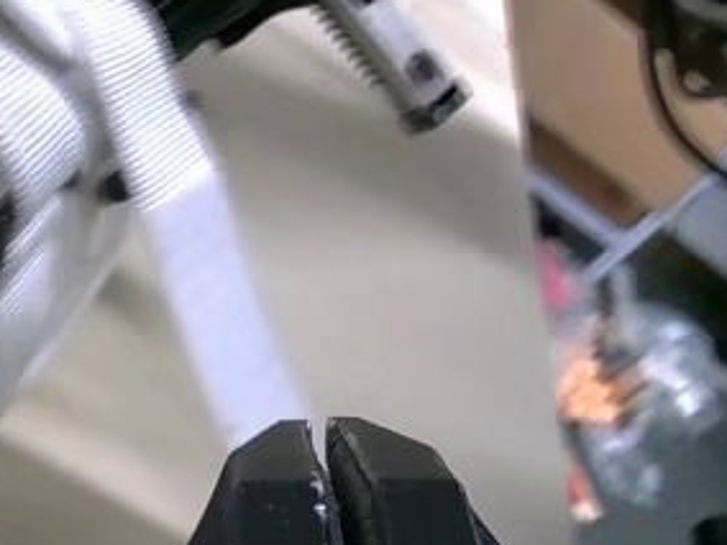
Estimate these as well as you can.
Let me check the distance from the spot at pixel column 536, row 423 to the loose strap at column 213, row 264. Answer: Approximately 14.3 centimetres.
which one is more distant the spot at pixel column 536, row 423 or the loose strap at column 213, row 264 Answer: The spot at pixel column 536, row 423 is further away.
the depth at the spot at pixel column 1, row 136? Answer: It's about 11.1 centimetres away.
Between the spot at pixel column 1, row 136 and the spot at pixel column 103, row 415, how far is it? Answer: Roughly 7.7 centimetres in a straight line.
